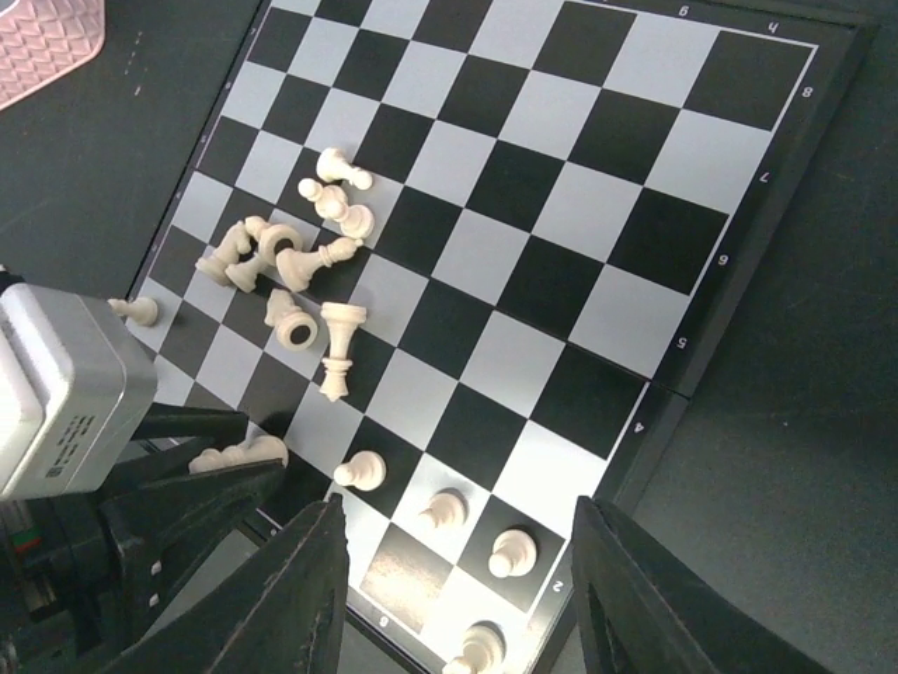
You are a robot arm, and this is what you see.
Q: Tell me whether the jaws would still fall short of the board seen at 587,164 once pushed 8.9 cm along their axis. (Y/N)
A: Y.
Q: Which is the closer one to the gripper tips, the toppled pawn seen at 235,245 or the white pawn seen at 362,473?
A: white pawn
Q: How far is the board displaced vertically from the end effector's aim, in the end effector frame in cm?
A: up: 4.0
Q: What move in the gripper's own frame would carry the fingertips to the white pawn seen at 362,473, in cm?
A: left: 3.7, down: 7.3, forward: 10.2
